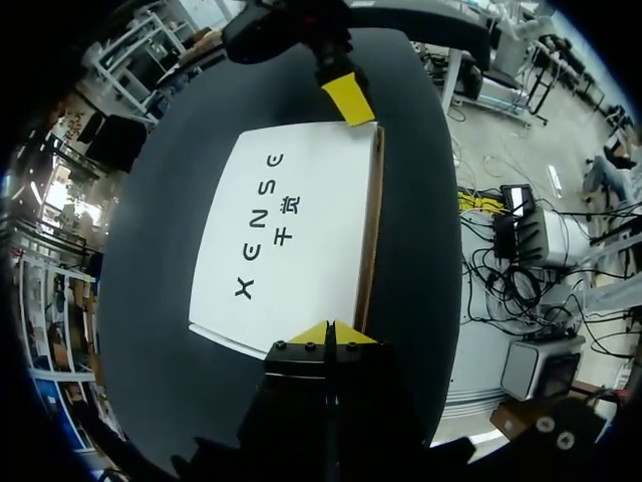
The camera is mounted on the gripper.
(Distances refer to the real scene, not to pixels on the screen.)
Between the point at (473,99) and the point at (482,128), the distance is 23 centimeters.
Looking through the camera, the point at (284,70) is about 29 centimeters away.
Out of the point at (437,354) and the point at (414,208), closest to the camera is the point at (437,354).
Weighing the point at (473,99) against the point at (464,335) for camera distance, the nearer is the point at (464,335).
